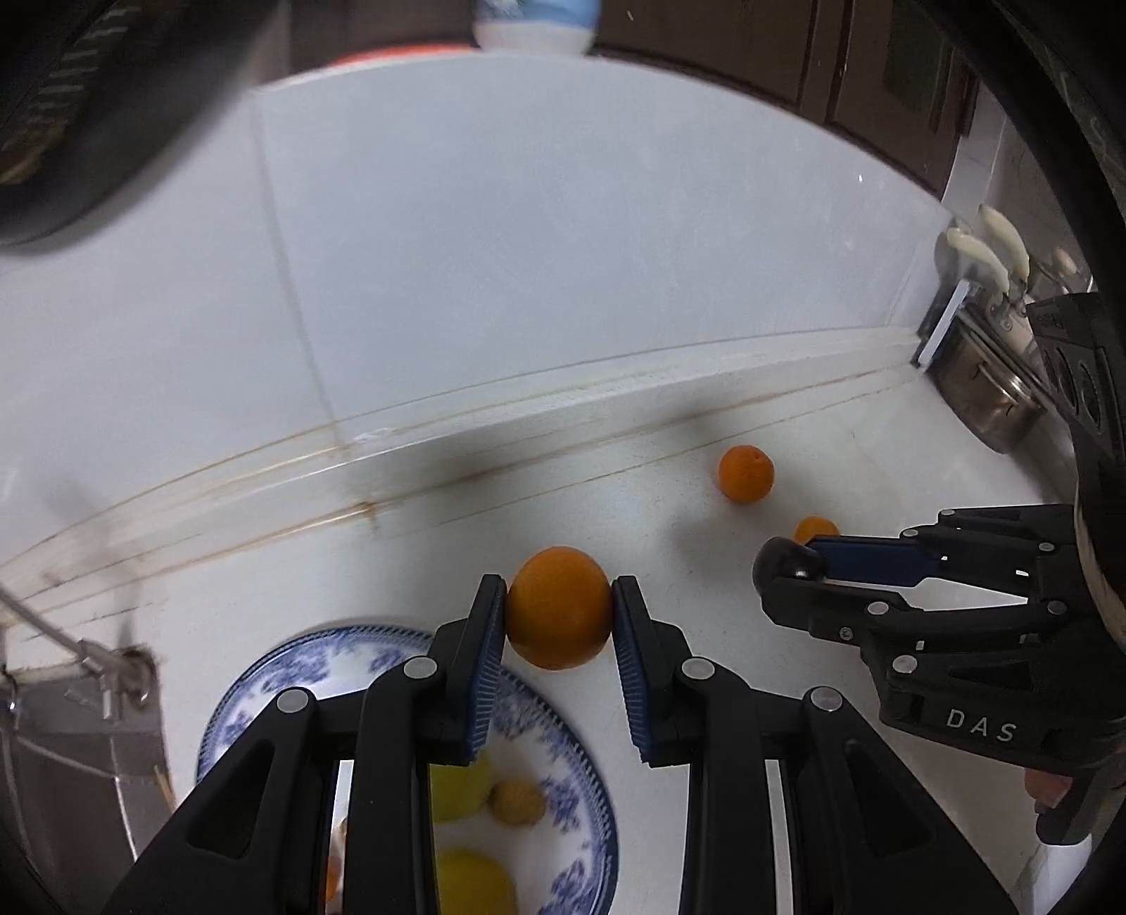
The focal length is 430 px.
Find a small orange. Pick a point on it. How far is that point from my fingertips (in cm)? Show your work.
Where the fingertips would meet: at (557, 590), depth ≈ 13.1 cm
Small orange: at (557, 611), depth ≈ 10.6 cm
Forward = object depth - fingertip depth = 10.6 - 13.1 = -2.5 cm
Right of the fingertips ≈ 0.0 cm
Down from the fingertips ≈ -0.1 cm
Straight-line distance = √(forward² + right² + down²) = √((-2.5)² + 0.0² + (-0.1)²) = 2.5 cm
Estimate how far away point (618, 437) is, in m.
0.32
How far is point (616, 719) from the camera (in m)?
0.19
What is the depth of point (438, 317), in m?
0.20
